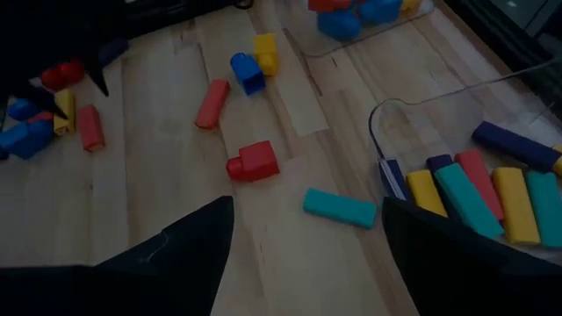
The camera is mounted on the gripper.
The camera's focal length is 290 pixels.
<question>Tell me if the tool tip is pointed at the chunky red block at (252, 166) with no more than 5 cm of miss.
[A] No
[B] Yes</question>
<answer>[A] No</answer>
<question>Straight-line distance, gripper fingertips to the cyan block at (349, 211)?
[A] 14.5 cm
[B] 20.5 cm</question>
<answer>[B] 20.5 cm</answer>
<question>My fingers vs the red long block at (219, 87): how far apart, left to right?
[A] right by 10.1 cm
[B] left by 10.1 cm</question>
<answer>[B] left by 10.1 cm</answer>
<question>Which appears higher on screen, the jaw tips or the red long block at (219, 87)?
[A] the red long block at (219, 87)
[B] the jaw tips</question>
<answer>[A] the red long block at (219, 87)</answer>
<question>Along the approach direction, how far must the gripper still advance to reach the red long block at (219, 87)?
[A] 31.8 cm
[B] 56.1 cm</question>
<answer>[A] 31.8 cm</answer>
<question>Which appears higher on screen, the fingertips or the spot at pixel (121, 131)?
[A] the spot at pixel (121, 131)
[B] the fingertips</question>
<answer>[A] the spot at pixel (121, 131)</answer>
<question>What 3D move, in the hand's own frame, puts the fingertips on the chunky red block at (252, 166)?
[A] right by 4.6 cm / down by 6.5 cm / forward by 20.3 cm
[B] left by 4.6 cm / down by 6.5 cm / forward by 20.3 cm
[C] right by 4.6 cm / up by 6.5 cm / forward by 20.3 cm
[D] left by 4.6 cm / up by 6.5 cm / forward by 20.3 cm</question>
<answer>[B] left by 4.6 cm / down by 6.5 cm / forward by 20.3 cm</answer>
